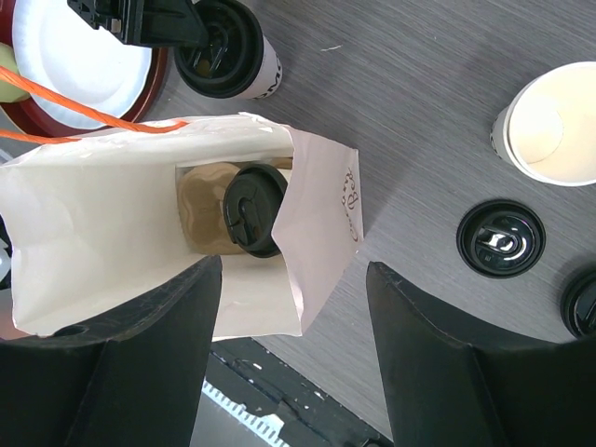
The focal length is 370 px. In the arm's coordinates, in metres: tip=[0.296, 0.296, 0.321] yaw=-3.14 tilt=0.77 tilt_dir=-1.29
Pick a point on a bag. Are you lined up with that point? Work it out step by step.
Bag: at (89, 209)
Where the gripper would land if lowered vertically: (362, 205)
Gap right in the image: about -0.205 m
Gap up in the image: about 0.006 m
Image right, in the arm's axes = (cos(yaw), sin(yaw)) = (cos(-3.14), sin(-3.14)) = (-1.000, -0.002)
Image up, in the arm's axes = (-sin(yaw), cos(yaw)) = (0.002, -1.000)
Move = gap right * image right + gap up * image up = -0.205 * (-1.000, -0.002) + 0.006 * (0.002, -1.000) = (0.205, -0.006) m
New position = tip + move = (0.296, 0.296) + (0.205, -0.006) = (0.501, 0.290) m
Distance to move = sqrt(0.205^2 + (-0.006)^2) = 0.205 m
Lined up (within 0.02 m)? 0.205 >= 0.02, so no
